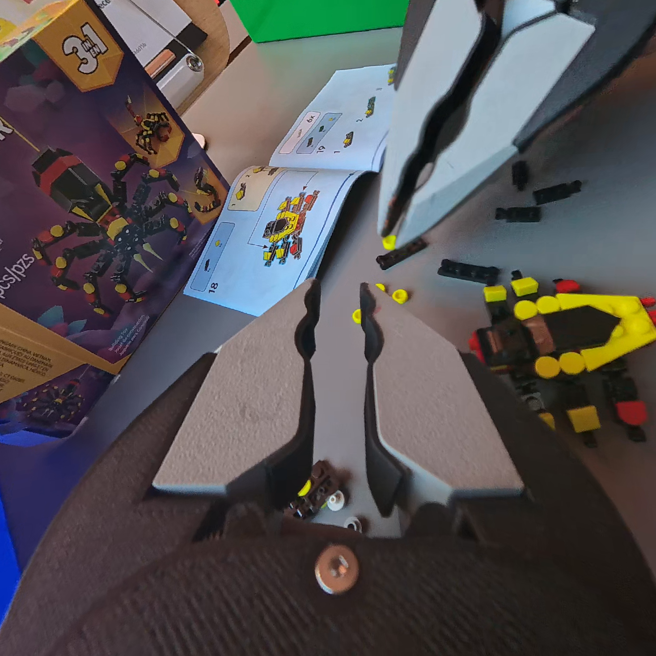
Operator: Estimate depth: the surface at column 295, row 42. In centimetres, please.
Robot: Approximately 41 cm.
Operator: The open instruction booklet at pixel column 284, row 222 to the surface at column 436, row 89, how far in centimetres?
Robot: Approximately 12 cm.
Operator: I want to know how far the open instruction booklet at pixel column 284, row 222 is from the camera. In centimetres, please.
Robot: Approximately 24 cm.
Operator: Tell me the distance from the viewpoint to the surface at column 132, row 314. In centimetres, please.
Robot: Approximately 24 cm.
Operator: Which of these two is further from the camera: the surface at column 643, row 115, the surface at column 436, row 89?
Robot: The surface at column 643, row 115.
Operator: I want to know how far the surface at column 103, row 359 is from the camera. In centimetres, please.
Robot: Approximately 23 cm.
